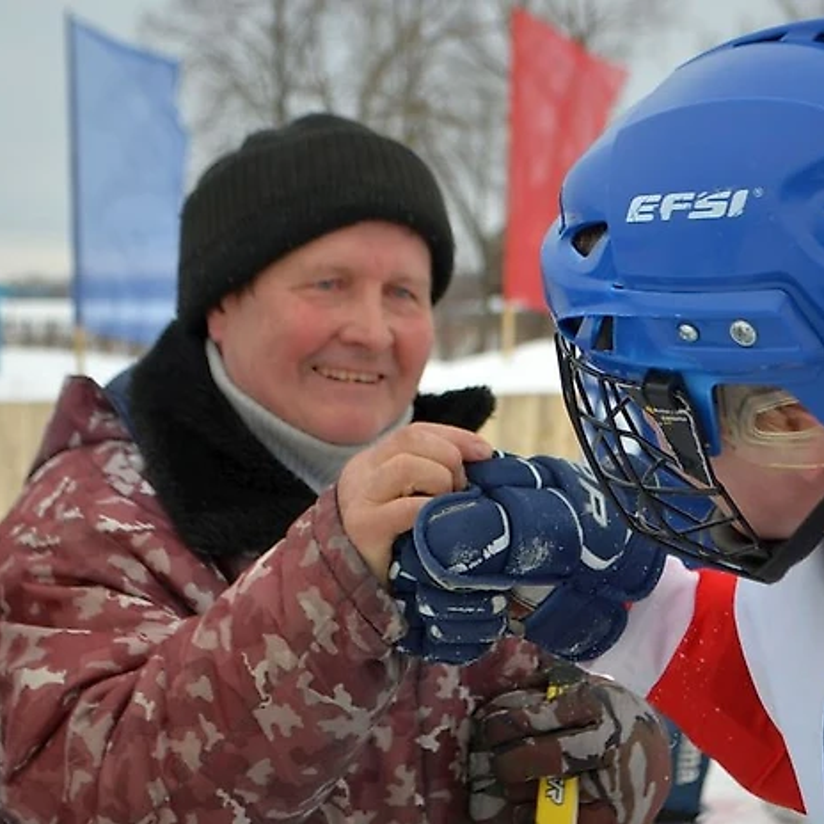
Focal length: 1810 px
Give your best guess for how wide the navy hockey glove @ (538,551) is. Use centimeters. Answer: 16 centimetres.
Which is further off, the black fur collar @ (226,450) or the navy hockey glove @ (538,551)? Answer: The black fur collar.
which one is more distant the black knit hat @ (299,206) or the blue hockey helmet @ (771,258) Answer: The black knit hat.
